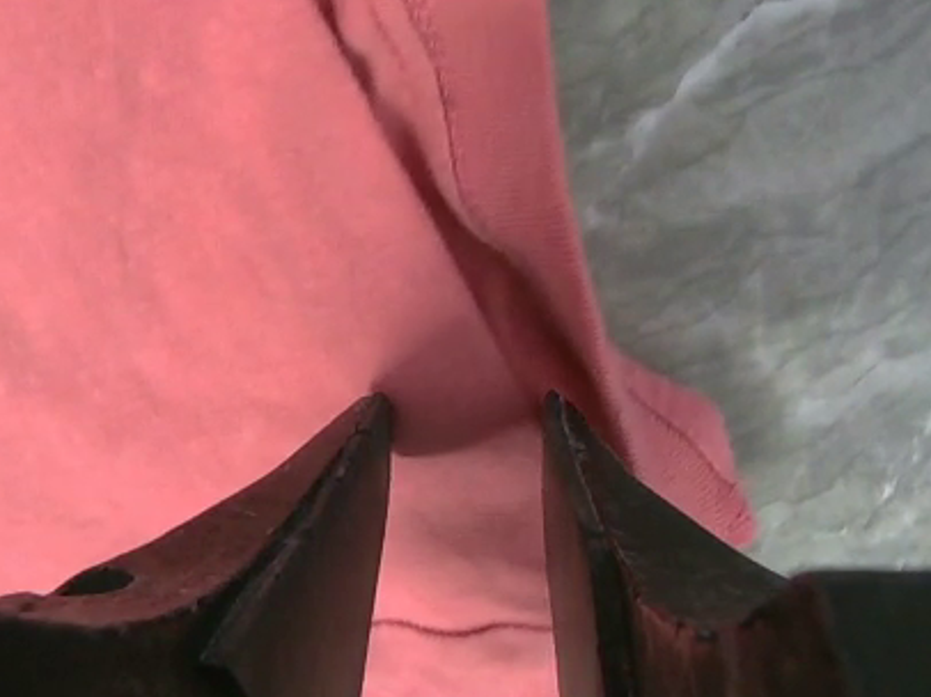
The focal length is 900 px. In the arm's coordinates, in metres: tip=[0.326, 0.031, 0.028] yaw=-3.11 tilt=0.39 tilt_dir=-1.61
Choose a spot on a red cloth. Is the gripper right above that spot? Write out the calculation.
Red cloth: pixel (152, 152)
Spot straight below the gripper: (463, 398)
Offset right in the image ≈ -0.047 m
Offset up in the image ≈ 0.042 m
Image right, in the arm's axes = (cos(yaw), sin(yaw)) = (cos(-3.11), sin(-3.11)) = (-1.000, -0.032)
Image up, in the arm's axes = (-sin(yaw), cos(yaw)) = (0.032, -1.000)
Move = offset right × image right + offset up × image up = -0.047 × (-1.000, -0.032) + 0.042 × (0.032, -1.000) = (0.048, -0.040) m
Goal = tip + move = (0.326, 0.031) + (0.048, -0.040) = (0.374, -0.009) m
Distance to move = √(0.048² + (-0.040)²) = 0.062 m
Lined up (within 0.02 m)? 0.062 ≥ 0.02, so no
